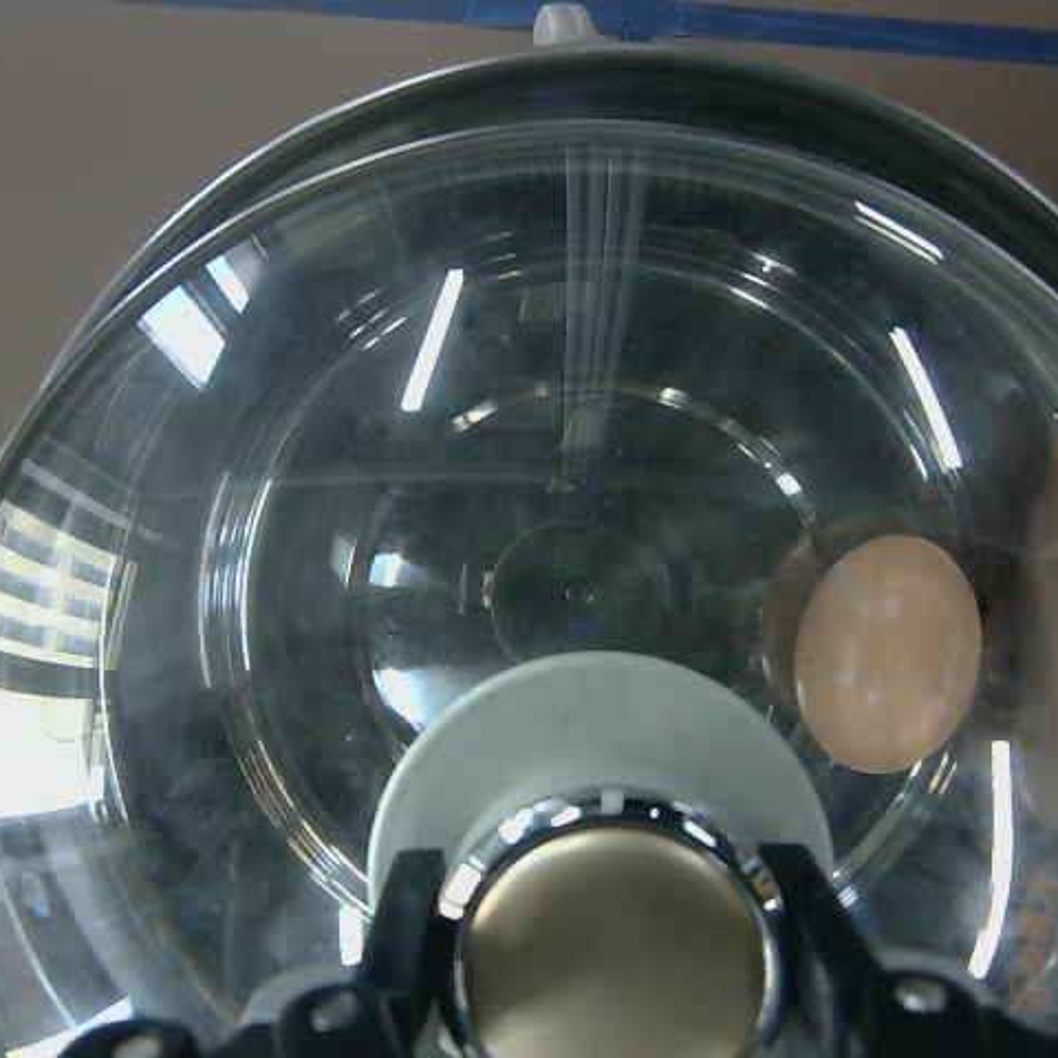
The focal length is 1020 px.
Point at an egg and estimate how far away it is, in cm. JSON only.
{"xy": [891, 627], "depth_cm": 24.2}
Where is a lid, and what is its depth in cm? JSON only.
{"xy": [600, 351], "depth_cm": 24.9}
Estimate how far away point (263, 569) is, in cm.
25.4
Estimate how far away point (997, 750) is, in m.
0.24
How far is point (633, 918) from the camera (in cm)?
12.5
